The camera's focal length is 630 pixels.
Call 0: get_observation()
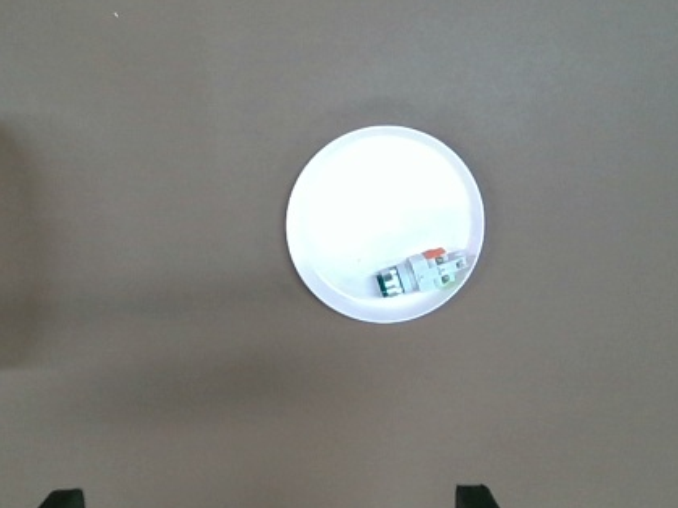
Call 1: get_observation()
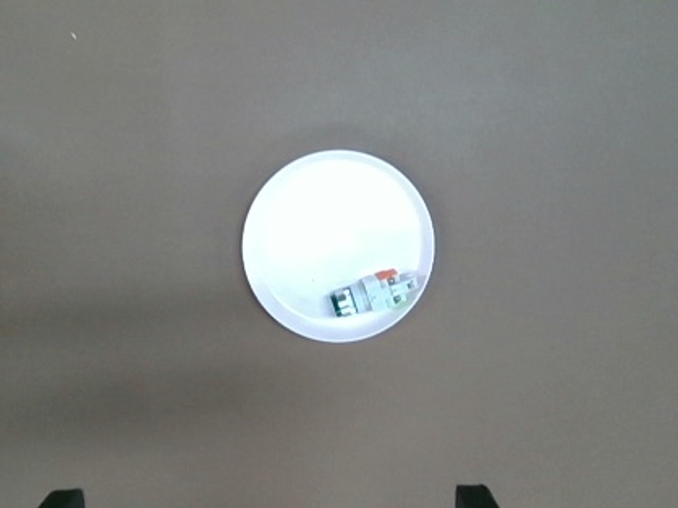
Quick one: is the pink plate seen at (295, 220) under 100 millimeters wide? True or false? false
